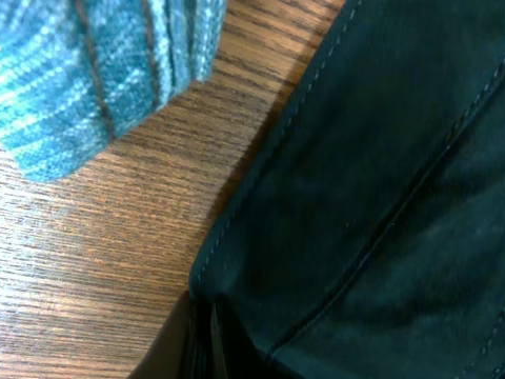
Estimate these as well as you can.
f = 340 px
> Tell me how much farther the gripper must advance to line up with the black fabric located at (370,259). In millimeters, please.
11 millimeters
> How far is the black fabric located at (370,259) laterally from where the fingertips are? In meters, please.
0.05 meters to the right
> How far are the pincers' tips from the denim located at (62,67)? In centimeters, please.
8 centimeters
